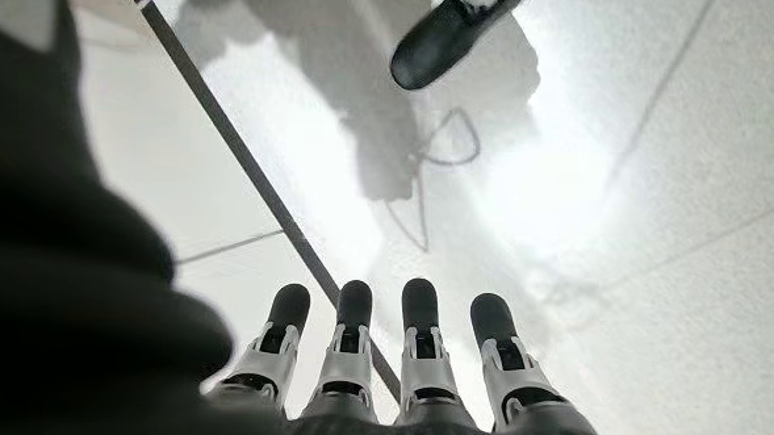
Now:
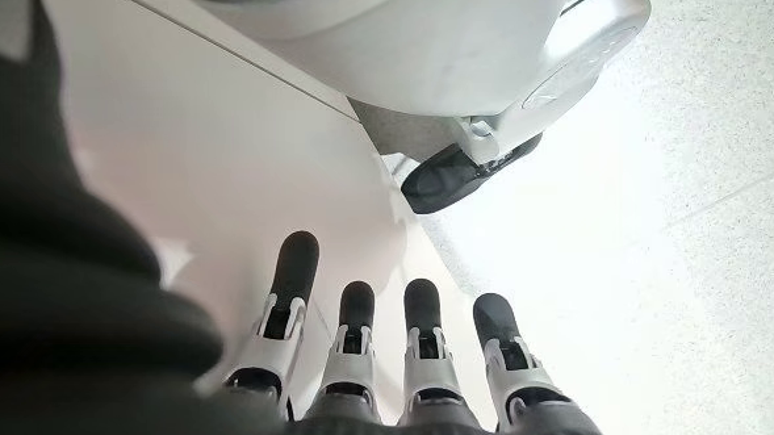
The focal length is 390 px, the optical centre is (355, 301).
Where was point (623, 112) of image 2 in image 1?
[530, 196]
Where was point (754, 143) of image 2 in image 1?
[656, 221]
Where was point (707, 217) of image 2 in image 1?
[614, 287]
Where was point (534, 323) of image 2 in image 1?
[467, 378]
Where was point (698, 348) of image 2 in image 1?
[615, 403]
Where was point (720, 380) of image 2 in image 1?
[638, 431]
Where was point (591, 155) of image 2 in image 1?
[505, 233]
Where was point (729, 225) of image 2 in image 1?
[636, 294]
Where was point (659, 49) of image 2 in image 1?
[559, 139]
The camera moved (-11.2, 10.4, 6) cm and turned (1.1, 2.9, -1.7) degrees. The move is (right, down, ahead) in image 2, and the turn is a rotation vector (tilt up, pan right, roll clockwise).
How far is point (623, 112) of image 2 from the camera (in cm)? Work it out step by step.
Match in image 1: (530, 196)
Lens distortion: small
Without the rotation = (530, 196) rotated by (-1.1, -2.9, 1.7) degrees = (509, 211)
Parallax in x = 509 - 623 = -114 px
Pixels from centre = 509 - 355 = 154 px
Depth = (focal length * move right - pixels from centre * move ahead) / parallax = (390 * (-11.2) - 154 * 6) / (-114) = (-4368 - 924) / (-114) = -5292 / (-114) = 46.4 cm
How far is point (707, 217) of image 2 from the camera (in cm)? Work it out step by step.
Match in image 1: (614, 287)
Lens distortion: small
Without the rotation = (614, 287) rotated by (-1.1, -2.9, 1.7) degrees = (587, 302)
Parallax in x = 587 - 707 = -120 px
Pixels from centre = 587 - 355 = 232 px
Depth = (focal length * move right - pixels from centre * move ahead) / parallax = (390 * (-11.2) - 232 * 6) / (-120) = (-4368 - 1392) / (-120) = -5760 / (-120) = 48.0 cm
